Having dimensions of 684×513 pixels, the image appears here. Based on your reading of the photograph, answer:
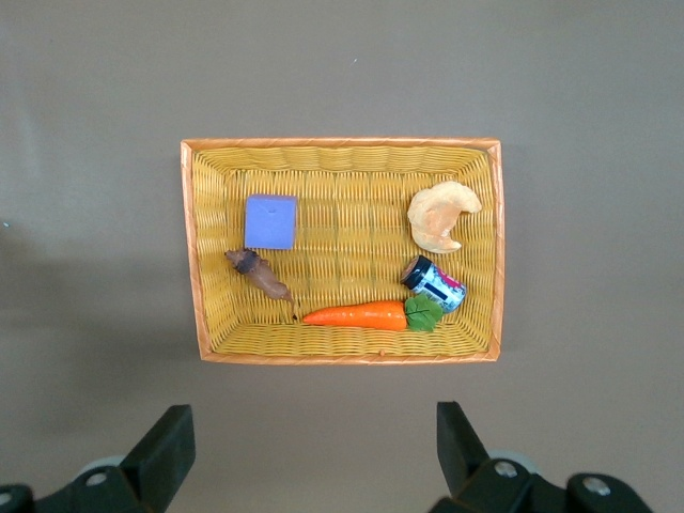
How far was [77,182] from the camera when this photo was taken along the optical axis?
56.8 cm

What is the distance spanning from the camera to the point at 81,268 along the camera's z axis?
1.910 feet

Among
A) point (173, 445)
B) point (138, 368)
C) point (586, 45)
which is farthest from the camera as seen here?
point (138, 368)

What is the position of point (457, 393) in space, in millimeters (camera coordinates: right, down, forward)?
(165, 198, 600)

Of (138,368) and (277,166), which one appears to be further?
(138,368)

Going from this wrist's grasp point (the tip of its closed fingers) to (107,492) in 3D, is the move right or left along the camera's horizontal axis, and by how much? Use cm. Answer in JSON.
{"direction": "left", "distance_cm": 4.6}

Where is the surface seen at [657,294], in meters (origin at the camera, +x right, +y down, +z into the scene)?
(0.443, 0.051, 0.580)

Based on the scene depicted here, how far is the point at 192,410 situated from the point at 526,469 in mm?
593

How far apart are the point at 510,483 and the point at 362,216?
1.571 feet

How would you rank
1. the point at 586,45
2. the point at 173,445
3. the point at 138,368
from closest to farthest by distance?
1. the point at 173,445
2. the point at 586,45
3. the point at 138,368

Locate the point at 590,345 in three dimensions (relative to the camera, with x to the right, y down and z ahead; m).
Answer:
(0.354, 0.126, 0.590)

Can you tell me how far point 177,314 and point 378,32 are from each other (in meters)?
0.474

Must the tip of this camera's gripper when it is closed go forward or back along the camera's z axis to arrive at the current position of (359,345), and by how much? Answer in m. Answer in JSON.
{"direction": "forward", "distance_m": 0.385}

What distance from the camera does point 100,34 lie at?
54.3 centimetres

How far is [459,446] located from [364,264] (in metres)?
0.456

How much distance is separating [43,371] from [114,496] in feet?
2.120

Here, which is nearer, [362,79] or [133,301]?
[362,79]

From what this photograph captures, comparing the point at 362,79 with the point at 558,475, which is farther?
the point at 558,475

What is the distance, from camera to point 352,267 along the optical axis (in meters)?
0.574

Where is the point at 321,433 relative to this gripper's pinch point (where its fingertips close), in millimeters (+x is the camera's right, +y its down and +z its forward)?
(-24, 199, 444)

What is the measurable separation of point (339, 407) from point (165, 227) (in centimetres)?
35.8

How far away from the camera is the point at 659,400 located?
1.966 feet

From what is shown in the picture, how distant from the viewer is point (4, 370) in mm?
600

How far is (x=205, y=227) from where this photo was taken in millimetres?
525

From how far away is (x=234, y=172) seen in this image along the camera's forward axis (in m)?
0.552

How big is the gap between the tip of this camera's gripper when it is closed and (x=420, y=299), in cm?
40.2

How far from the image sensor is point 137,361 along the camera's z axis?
59.8 centimetres
